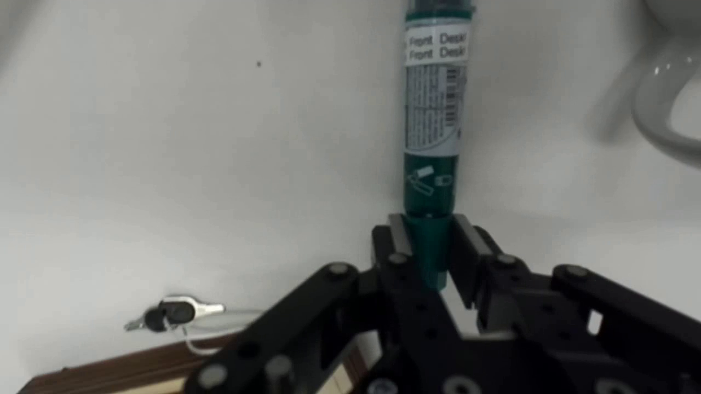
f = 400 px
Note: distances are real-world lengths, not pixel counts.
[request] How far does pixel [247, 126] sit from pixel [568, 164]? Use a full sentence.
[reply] A string stretched from pixel [568, 164] to pixel [247, 126] would measure 5.8 inches.
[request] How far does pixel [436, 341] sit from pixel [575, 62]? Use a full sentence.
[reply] A string stretched from pixel [575, 62] to pixel [436, 341] would measure 5.4 inches.
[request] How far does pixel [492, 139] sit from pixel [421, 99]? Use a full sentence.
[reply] A string stretched from pixel [421, 99] to pixel [492, 139] would measure 2.0 inches.
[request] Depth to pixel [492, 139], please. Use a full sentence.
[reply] Looking through the camera, pixel [492, 139] is about 7.1 inches away.
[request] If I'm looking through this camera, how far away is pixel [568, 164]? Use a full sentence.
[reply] The distance from the camera to pixel [568, 164] is 7.2 inches.
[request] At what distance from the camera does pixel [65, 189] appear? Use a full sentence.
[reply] The camera sees pixel [65, 189] at a depth of 7.7 inches.
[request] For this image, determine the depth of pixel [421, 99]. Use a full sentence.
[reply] Pixel [421, 99] has a depth from the camera of 5.7 inches.
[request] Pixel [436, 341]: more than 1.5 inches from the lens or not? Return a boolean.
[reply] True
